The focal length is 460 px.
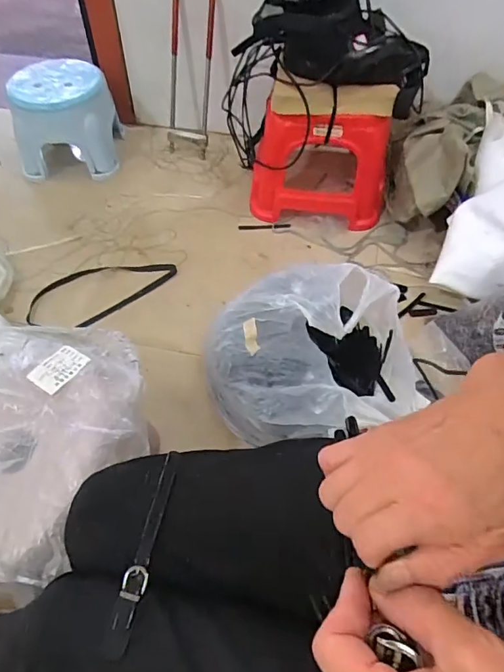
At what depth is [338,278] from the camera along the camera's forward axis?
0.69 metres

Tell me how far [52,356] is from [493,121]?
3.449 feet

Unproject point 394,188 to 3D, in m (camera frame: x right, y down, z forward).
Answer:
(0.338, -0.351, 1.119)

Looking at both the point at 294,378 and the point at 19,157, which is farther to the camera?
the point at 19,157

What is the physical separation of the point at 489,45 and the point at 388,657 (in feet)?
4.82

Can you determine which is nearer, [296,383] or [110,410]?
[110,410]

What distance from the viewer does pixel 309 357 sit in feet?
2.27

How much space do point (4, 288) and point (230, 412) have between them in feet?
1.88

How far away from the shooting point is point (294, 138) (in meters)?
1.00

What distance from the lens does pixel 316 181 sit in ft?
3.99

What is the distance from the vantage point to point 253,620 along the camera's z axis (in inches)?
13.09

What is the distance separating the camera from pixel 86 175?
3.994 ft

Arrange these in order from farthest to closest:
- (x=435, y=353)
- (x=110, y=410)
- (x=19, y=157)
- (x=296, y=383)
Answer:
(x=19, y=157) → (x=435, y=353) → (x=296, y=383) → (x=110, y=410)

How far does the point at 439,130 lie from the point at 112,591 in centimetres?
112.1

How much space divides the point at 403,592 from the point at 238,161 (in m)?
1.24

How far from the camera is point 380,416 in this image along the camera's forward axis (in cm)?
66.5

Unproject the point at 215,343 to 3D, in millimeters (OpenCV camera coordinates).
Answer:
(-55, 11, 699)

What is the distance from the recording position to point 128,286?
1.00 m

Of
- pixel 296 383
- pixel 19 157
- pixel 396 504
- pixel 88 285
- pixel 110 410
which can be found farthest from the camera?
pixel 19 157

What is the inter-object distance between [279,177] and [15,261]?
628mm

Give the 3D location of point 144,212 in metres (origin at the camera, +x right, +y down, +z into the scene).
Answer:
(-0.268, -0.308, 1.147)

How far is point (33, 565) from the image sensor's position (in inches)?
20.06

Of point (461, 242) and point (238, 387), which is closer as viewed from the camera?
point (238, 387)
